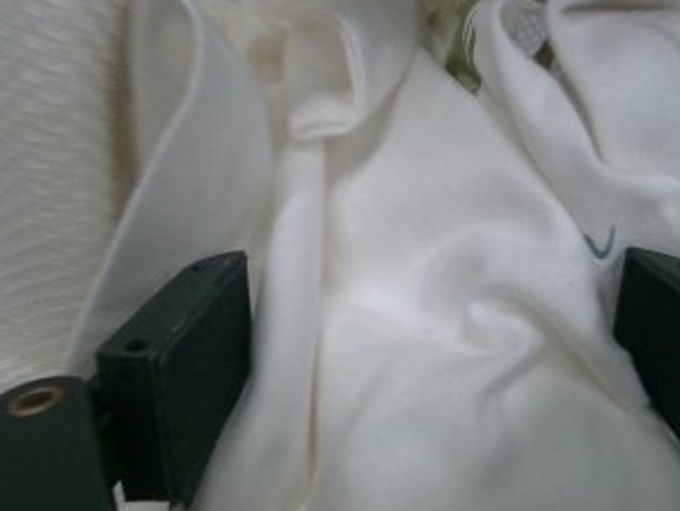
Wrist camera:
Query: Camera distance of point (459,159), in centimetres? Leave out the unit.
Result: 10.2
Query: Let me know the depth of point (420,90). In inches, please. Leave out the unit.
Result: 4.5
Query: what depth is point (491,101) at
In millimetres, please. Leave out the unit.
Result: 107
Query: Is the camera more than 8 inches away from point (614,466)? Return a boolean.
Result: False
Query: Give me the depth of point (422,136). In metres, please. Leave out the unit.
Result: 0.108
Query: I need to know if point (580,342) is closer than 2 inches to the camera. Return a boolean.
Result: False
